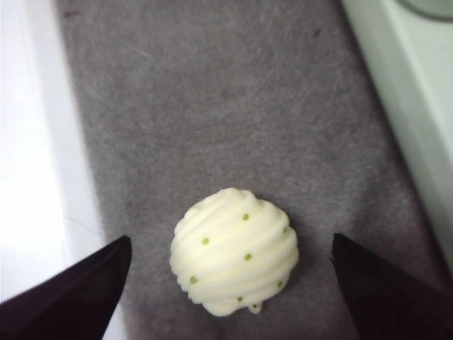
Could you tell me whether the shell bun would fit into a gap 5 inches wide? Yes or no?
=> yes
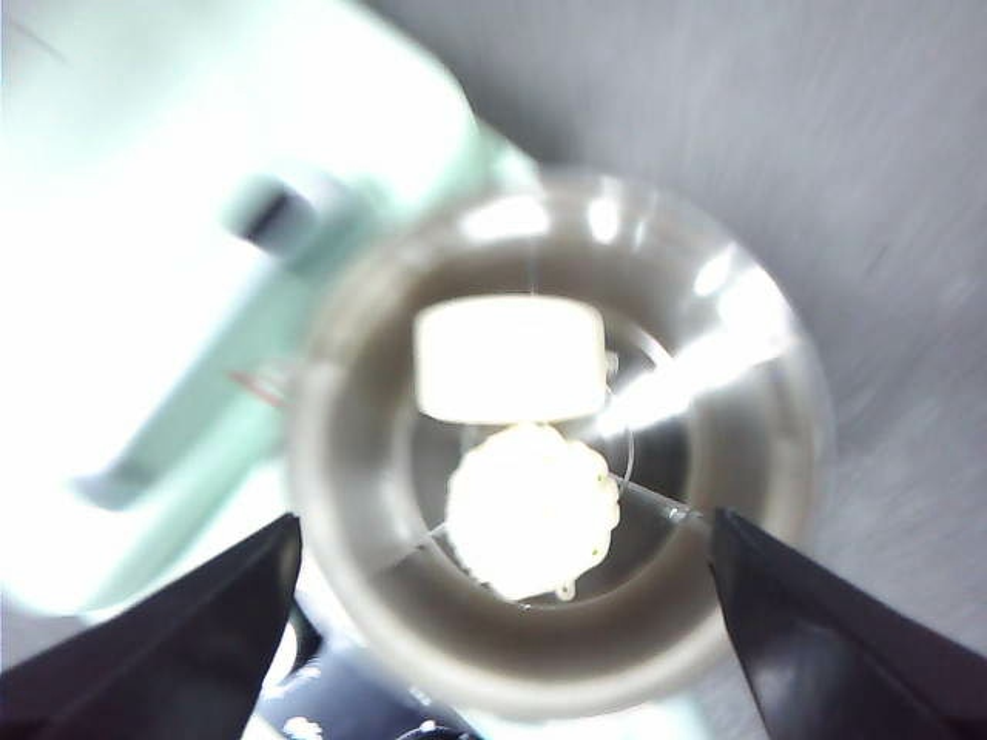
Could you tell me whether the smooth block would fit into a gap 2.8 inches wide? Yes or no?
=> yes
